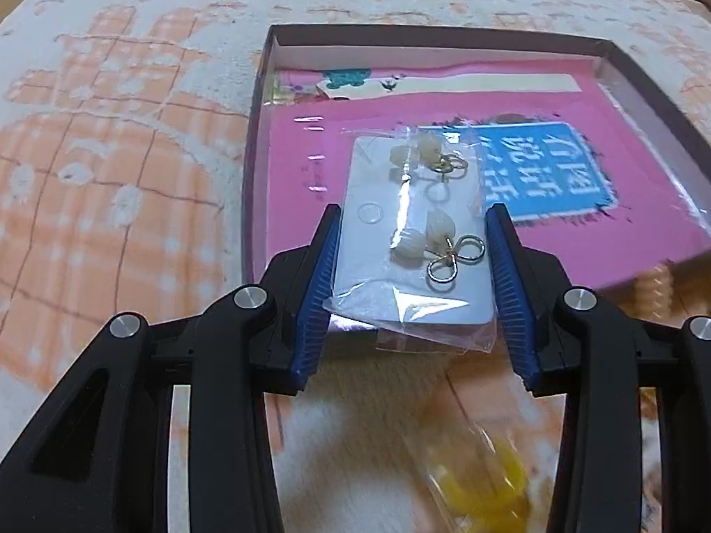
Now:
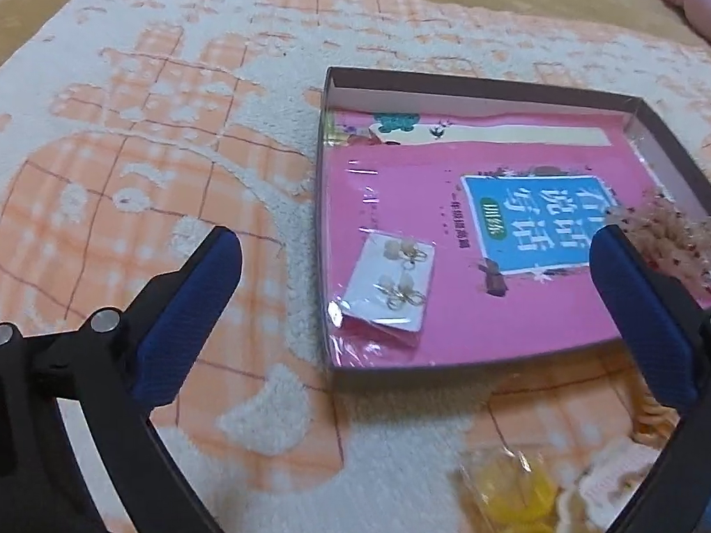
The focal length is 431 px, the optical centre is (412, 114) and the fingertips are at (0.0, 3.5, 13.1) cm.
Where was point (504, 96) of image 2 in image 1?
[462, 44]
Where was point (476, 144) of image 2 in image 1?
[431, 95]
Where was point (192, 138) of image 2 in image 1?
[136, 109]
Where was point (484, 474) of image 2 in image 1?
[437, 456]
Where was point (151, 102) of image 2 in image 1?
[100, 79]
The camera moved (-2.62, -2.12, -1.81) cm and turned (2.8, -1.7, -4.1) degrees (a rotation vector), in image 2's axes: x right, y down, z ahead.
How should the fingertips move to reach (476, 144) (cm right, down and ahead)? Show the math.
Match in image 1: (431, 95)
Lens distortion: small
Without the rotation = (431, 95) rotated by (-2.8, 1.7, 4.1) degrees = (444, 118)
Parallax in x = 444 - 476 = -32 px
Pixels from centre = 444 - 412 = 32 px
Depth = (focal length × move right - pixels from centre × move ahead) / parallax = (431 × (-2.62) - 32 × (-1.81)) / (-32) = (-1129.22 - (-57.92)) / (-32) = -1071.3 / (-32) = 33.5 cm
Right of the camera = (x - centre x) × depth / focal length = (476 - 412) × 33.5 / 431 = 5.0 cm
Down from the camera = (y - centre y) × depth / focal length = (144 - 114) × 33.5 / 431 = 2.3 cm
Offset = (right, down, depth) - fingertips = (5.0, 2.3, 33.5) - (0.0, 3.5, 13.1) = (5.0, -1.2, 20.4) cm
Between the fingers? no
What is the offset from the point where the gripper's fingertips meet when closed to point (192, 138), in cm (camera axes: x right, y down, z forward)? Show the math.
Match in image 1: (136, 109)
Lens distortion: too large to triangulate
Depth by eye ≈ 27.5 cm
Right of the camera ≈ -15.5 cm
Down from the camera ≈ 1.7 cm
Offset = (right, down, depth) - fingertips = (-15.5, 1.7, 27.5) - (0.0, 3.5, 13.1) = (-15.5, -1.8, 14.4) cm
Between the fingers? no
